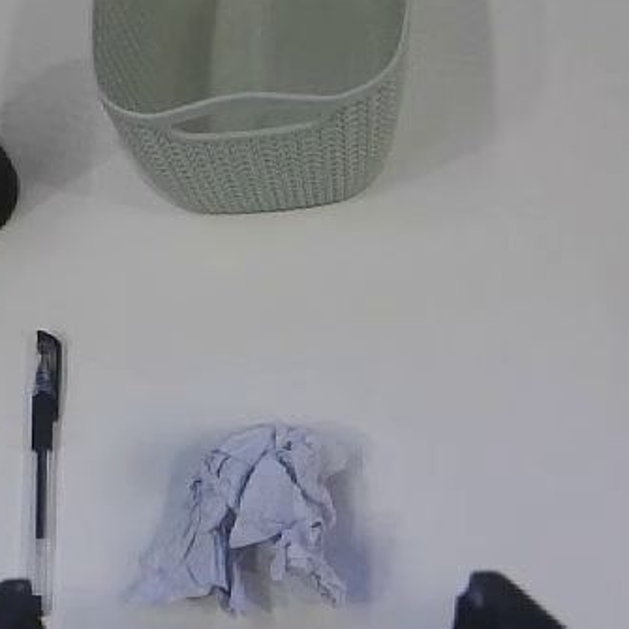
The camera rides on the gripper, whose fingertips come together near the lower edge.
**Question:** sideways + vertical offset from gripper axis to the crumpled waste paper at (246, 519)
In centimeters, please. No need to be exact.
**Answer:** right 1 cm / down 13 cm

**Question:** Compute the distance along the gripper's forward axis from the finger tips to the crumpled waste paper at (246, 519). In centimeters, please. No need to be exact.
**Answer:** 23 cm

